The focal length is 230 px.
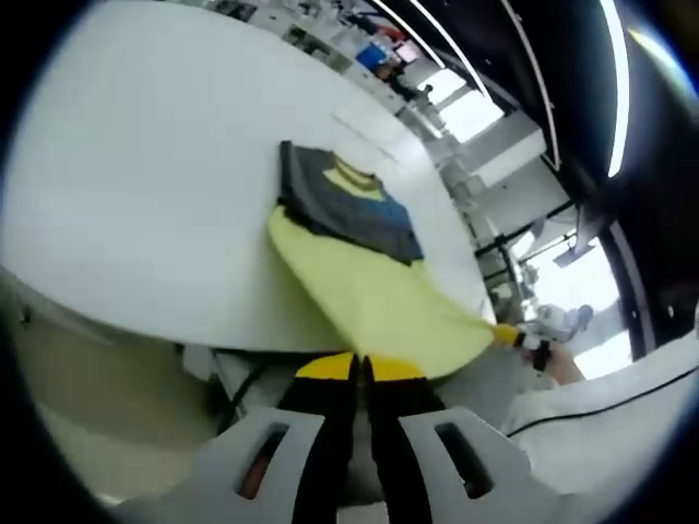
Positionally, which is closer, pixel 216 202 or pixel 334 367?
pixel 334 367

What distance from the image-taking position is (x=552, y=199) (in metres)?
3.638

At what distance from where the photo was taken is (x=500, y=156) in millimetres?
3491

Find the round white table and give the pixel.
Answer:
(131, 197)

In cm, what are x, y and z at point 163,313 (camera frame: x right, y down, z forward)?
(-16.4, 4.8, 13.8)

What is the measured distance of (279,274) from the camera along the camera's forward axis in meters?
0.244

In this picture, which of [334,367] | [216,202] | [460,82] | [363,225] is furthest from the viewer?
[460,82]

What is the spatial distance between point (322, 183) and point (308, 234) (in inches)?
4.27

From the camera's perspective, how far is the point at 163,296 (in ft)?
0.473

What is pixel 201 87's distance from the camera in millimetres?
257

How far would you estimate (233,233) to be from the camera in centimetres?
22.3

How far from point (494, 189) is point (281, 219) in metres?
5.789

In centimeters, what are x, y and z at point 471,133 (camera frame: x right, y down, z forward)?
(317.8, -346.9, 533.7)

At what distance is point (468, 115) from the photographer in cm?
544.9

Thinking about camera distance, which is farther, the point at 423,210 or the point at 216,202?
the point at 423,210

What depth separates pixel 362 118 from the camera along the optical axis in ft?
2.355

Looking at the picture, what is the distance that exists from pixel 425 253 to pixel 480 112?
7.120 metres

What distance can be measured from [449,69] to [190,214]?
9.413m
